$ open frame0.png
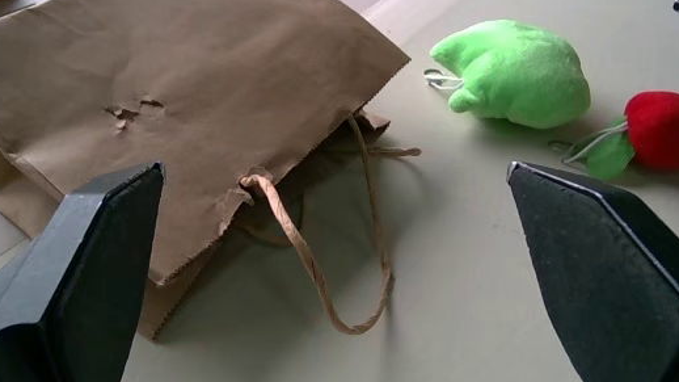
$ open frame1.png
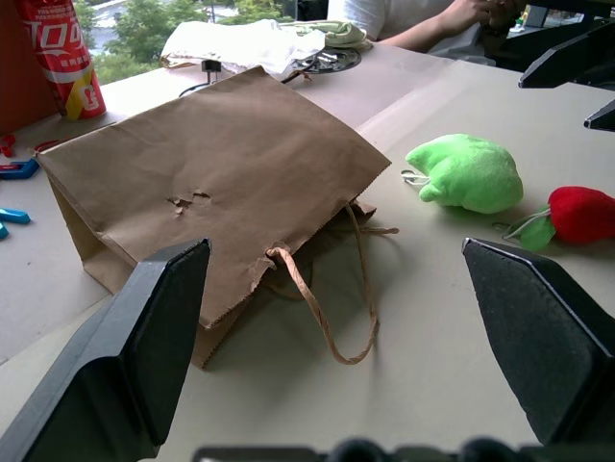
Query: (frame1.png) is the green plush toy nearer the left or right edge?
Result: Right.
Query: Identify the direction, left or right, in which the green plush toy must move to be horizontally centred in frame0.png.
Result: Left.
